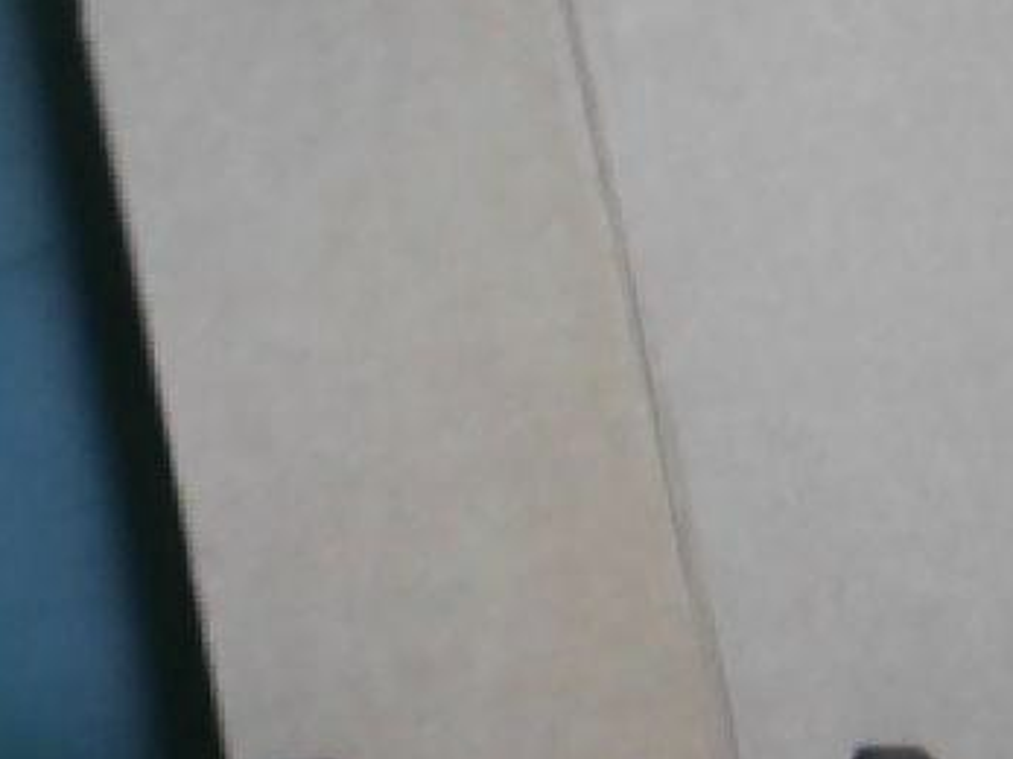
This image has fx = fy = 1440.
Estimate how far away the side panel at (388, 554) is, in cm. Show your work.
Actual span ≈ 8.4 cm
Edge pixels: (203, 589), (666, 504)
Span in pixels = √((666 − 203)² + (589 − 504)²) = 471 px
Depth = focal length × actual span ÷ span in pixels = 1440 × 8.4 ÷ 471 = 25.7 cm
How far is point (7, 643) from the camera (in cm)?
21.3
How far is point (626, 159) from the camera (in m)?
0.272
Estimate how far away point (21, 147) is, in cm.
22.5
